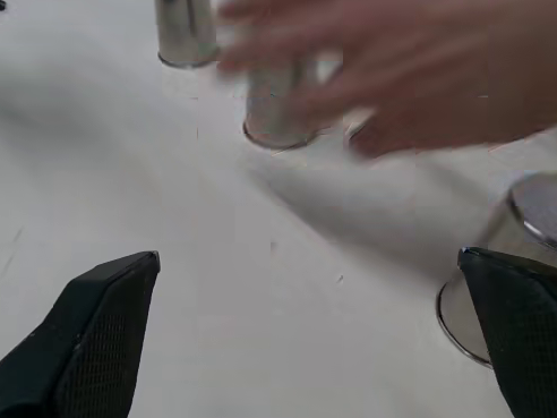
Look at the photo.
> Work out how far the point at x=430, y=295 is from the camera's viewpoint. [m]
Around 0.235 m
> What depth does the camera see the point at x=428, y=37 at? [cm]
Around 15.2 cm
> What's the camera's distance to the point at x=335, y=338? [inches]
Around 8.5 in
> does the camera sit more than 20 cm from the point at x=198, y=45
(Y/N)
Y
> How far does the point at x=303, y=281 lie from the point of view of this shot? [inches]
Around 9.4 in
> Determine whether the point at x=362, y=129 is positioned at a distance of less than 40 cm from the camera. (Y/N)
Y
